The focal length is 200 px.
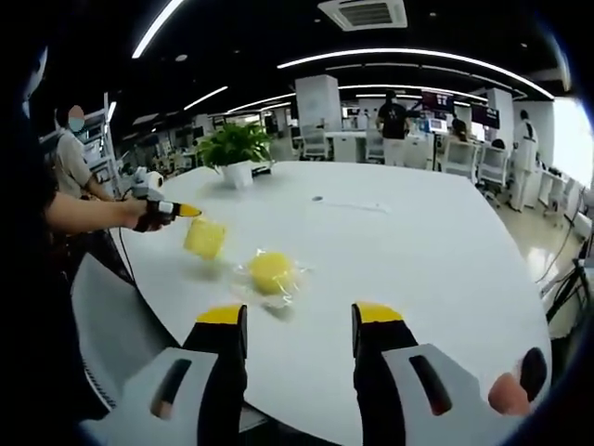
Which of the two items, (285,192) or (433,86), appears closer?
(285,192)

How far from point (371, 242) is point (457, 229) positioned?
0.265m

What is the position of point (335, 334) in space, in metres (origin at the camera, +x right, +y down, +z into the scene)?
(0.053, 0.165, 0.242)

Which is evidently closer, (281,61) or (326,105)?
(281,61)

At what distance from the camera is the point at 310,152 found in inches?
135.33

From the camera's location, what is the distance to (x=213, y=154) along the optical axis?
0.818 m

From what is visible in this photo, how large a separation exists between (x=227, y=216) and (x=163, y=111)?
240.49 inches

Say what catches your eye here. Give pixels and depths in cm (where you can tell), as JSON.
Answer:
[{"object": "crinkled clear wrapper", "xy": [292, 288]}, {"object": "round yellow block", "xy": [270, 271], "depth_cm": 32.7}, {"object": "potted plant", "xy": [235, 149], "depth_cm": 79.4}, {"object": "white table", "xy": [418, 251], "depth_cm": 36.9}, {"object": "yellow cube", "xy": [204, 238], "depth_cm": 37.5}]

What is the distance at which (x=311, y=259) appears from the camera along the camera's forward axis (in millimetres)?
404

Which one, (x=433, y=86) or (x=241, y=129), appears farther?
(x=433, y=86)

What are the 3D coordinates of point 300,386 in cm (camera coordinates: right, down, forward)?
(0.2, 20.7, 17.7)

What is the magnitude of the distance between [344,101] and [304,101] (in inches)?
51.94

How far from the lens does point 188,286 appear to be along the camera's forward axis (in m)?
0.355

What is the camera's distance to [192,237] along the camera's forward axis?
14.52 inches

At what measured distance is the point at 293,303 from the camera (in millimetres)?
306

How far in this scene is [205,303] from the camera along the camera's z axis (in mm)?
315

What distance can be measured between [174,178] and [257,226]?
1.544 meters

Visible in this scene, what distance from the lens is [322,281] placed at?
13.58 inches
